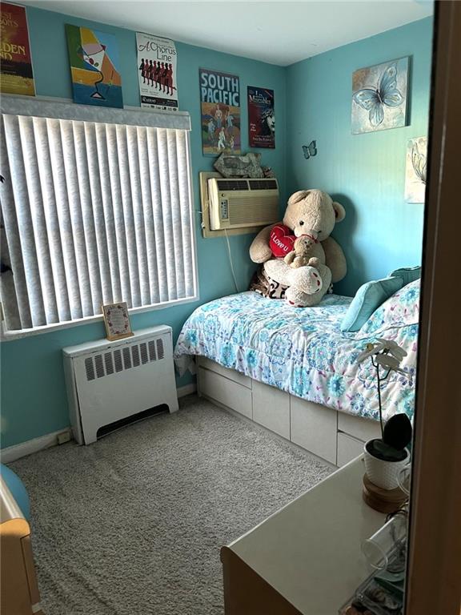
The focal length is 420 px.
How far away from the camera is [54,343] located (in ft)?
8.84

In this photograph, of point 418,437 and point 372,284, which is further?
point 372,284

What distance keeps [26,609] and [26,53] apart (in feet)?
8.47

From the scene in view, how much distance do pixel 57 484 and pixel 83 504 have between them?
0.88 feet

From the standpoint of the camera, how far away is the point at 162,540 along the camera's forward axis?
192 cm

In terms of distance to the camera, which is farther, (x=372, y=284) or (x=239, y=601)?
(x=372, y=284)

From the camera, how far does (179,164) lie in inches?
122

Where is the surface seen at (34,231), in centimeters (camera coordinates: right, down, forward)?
(-117, -45, 252)

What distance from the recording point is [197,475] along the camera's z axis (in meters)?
2.38

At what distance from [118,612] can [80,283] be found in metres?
1.84

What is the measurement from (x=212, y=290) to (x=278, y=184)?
1100 millimetres

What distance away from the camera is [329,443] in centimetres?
239

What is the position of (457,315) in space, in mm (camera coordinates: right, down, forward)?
(207, 7, 385)

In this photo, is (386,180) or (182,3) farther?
(386,180)

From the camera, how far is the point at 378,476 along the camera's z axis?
3.60ft

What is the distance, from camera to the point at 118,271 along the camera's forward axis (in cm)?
292

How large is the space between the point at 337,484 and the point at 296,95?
324cm

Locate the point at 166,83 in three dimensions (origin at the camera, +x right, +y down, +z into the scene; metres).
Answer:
(-0.44, -1.53, 2.90)

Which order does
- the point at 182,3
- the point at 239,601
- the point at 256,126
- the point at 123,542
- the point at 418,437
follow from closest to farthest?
1. the point at 418,437
2. the point at 239,601
3. the point at 123,542
4. the point at 182,3
5. the point at 256,126

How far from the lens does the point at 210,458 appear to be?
254 cm

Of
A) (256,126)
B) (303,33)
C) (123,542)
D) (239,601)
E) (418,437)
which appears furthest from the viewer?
(256,126)

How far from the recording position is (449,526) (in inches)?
17.3

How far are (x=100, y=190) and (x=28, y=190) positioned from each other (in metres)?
0.44
